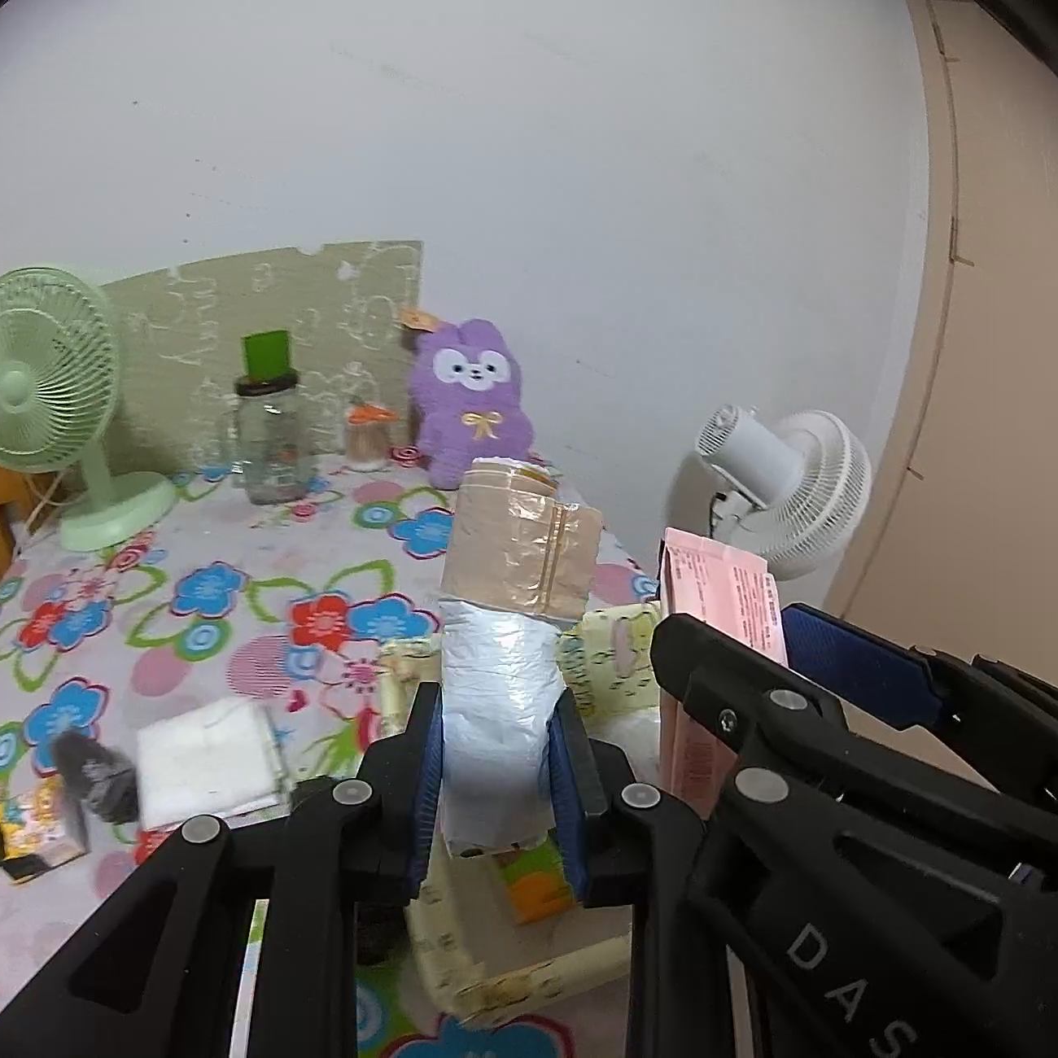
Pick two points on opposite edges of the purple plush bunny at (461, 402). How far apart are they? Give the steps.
Actual size: about 12.1 cm
Endpoints: (421, 412), (520, 390)
Size in the image = sqrt((520 - 421)^2 + (412 - 390)^2) = 101 px
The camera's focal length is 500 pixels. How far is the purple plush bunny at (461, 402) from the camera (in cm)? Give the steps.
Distance = focal length * actual size / size in the image = 500 * 12.1 / 101 = 59.9 cm
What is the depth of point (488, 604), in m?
0.11
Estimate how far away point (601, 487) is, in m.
0.81
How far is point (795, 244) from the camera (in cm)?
61.6
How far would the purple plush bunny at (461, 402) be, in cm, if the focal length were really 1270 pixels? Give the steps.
Distance = focal length * actual size / size in the image = 1270 * 12.1 / 101 = 152.1 cm
